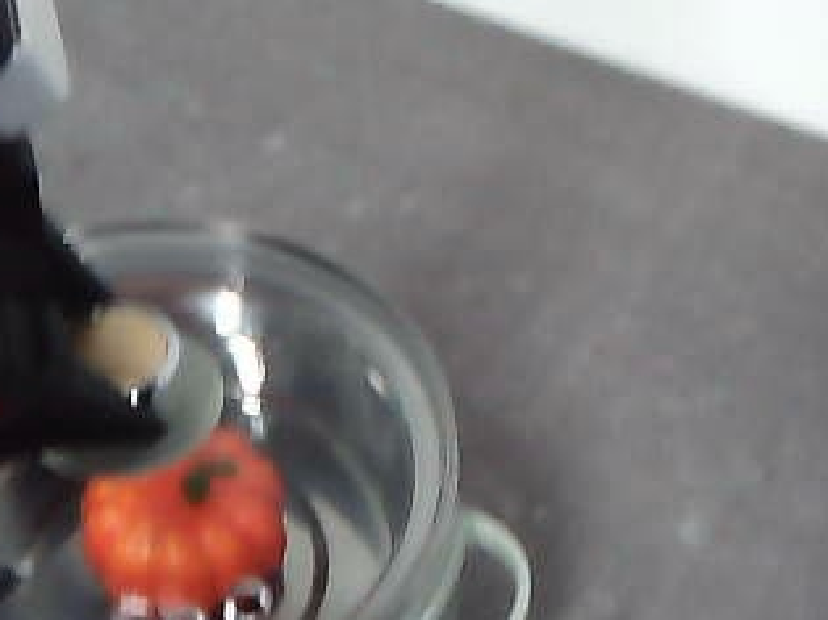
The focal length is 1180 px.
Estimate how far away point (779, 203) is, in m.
0.752
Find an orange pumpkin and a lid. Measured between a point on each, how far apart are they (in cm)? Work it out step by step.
Orange pumpkin: pixel (177, 531), depth ≈ 45.0 cm
Lid: pixel (201, 587), depth ≈ 45.4 cm
Gap in the image plane ≈ 2.3 cm
Depth gap = 45.4 − 45.0 = 0.4 cm
Straight-line distance = √(gap in the image plane² + depth gap²) = √(2.3² + 0.4²) = 2.3 cm
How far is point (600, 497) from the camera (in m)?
0.604
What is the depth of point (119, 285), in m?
0.510
